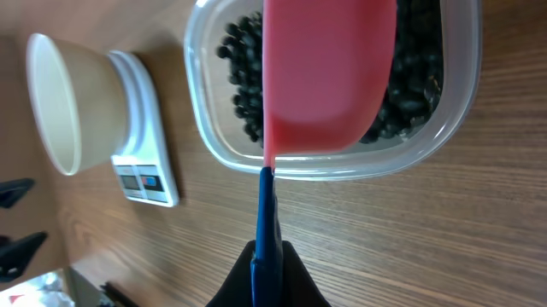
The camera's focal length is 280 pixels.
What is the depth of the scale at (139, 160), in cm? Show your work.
Physical span ≈ 21.7 cm
Edges: (117, 51), (150, 203)
Span in pixels = √((150 − 117)² + (203 − 51)²) = 156 px
Distance from the camera = focal length × physical span ÷ span in pixels = 280 × 21.7 ÷ 156 = 38.9 cm
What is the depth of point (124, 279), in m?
0.62
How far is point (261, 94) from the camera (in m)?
0.20
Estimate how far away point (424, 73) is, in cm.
12.8
